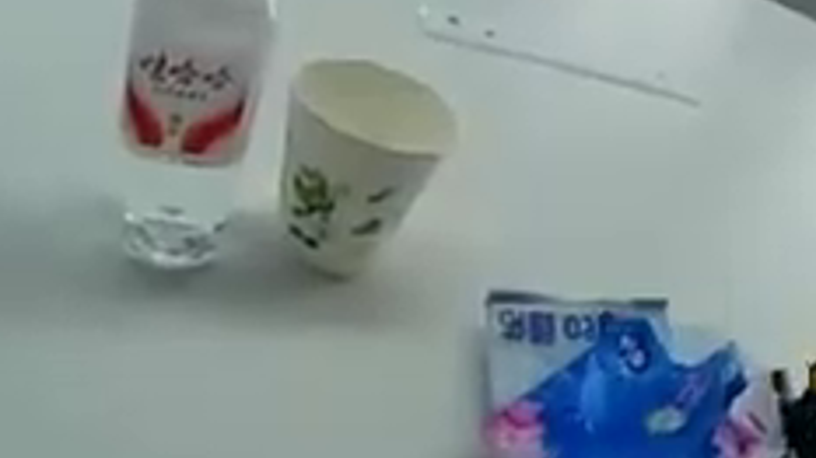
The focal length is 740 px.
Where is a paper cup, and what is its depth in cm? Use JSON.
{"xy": [369, 148], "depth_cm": 28.4}
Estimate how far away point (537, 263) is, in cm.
40.3
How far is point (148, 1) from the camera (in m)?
0.226
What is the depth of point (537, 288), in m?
0.387
